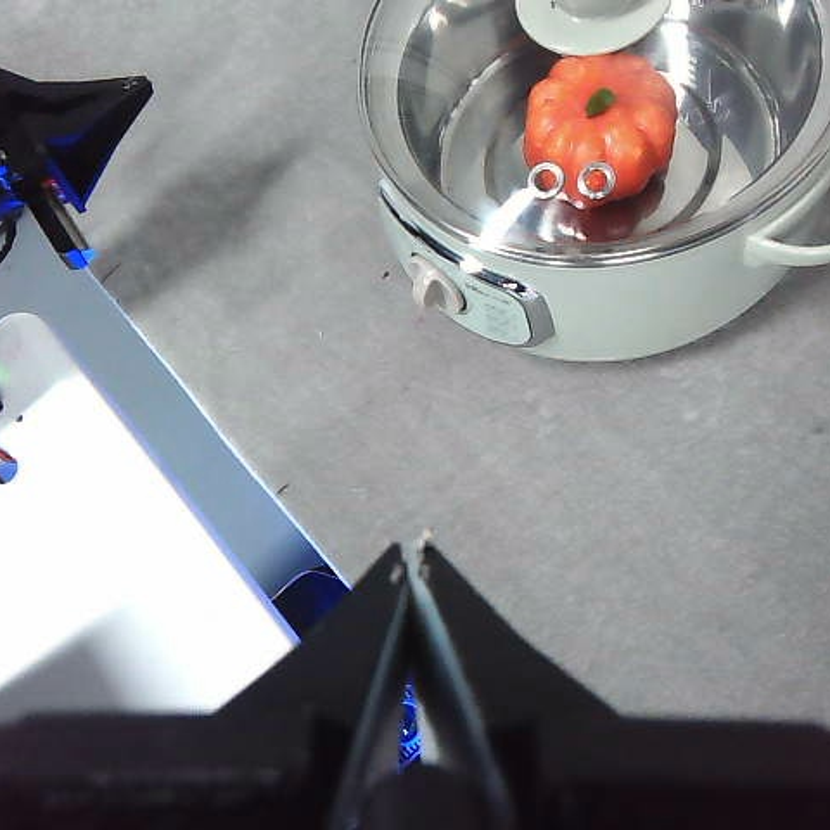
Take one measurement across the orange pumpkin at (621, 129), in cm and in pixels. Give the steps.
True span ~ 7.6 cm
Opposite edges: (526, 129), (675, 129)
Apparent span = 675 - 526 = 149 px
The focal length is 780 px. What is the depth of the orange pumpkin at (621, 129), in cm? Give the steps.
Distance = focal length * true span / apparent span = 780 * 7.6 / 149 = 39.8 cm
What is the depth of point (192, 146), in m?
0.59
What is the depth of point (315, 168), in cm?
55.9
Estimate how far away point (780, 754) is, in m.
0.06
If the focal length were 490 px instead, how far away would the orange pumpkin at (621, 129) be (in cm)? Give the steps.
Distance = focal length * true span / apparent span = 490 * 7.6 / 149 = 25.0 cm
